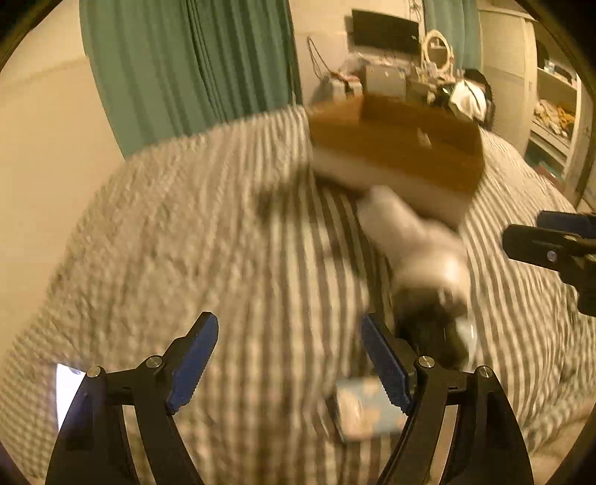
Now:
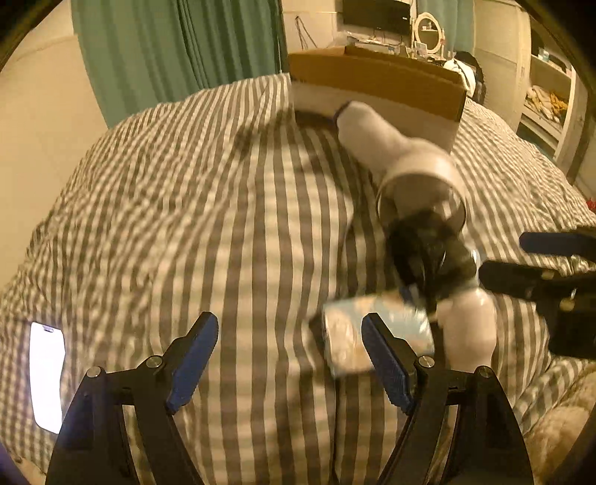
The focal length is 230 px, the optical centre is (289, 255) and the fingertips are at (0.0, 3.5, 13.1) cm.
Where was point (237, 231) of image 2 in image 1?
[265, 327]
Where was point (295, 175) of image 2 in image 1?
[316, 263]
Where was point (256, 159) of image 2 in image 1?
[277, 235]
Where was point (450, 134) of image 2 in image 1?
[464, 205]
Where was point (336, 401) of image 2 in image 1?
[343, 455]
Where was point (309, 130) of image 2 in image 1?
[326, 193]
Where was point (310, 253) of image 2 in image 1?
[328, 346]
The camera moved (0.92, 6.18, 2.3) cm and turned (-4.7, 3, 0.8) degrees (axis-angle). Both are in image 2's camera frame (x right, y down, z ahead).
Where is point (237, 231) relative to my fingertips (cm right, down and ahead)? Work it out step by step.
Match in image 1: (265, 327)
Lens distortion: small
Corrected for the turn = (265, 327) rotated by (4.7, -3, -0.8) degrees = (254, 308)
Disparity in y = 308 - 231 = 77 px
Pixels from centre = 308 - 255 = 53 px
Depth = (focal length * move down - pixels from centre * move ahead) / disparity = (230 * 6.18 - 53 * 2.3) / 77 = (1421.4 - 121.9) / 77 = 1299.5 / 77 = 16.9 cm
Right of the camera = (x - centre x) * depth / focal length = (237 - 289) * 16.9 / 230 = -3.8 cm
Down from the camera = (y - centre y) * depth / focal length = (231 - 255) * 16.9 / 230 = -1.8 cm
From the fingertips = (right, down, depth) - fingertips = (-3.8, -1.8, 16.9) - (0.0, 3.5, 13.1) = (-3.8, -5.3, 3.8) cm
If I closed now, would that point be between the fingertips? no
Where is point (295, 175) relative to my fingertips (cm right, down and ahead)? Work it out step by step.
Match in image 1: (316, 263)
Lens distortion: small
Corrected for the turn = (316, 263) rotated by (4.7, -3, -0.8) degrees = (304, 244)
Disparity in y = 244 - 175 = 69 px
Pixels from centre = 244 - 255 = -11 px
Depth = (focal length * move down - pixels from centre * move ahead) / disparity = (230 * 6.18 - (-11) * 2.3) / 69 = (1421.4 - (-25.3)) / 69 = 1446.7 / 69 = 21.0 cm
Right of the camera ~ 0.6 cm
Down from the camera ~ -7.7 cm
From the fingertips = (right, down, depth) - fingertips = (0.6, -7.7, 21.0) - (0.0, 3.5, 13.1) = (0.6, -11.2, 7.9) cm
If I closed now, would that point be between the fingertips? no
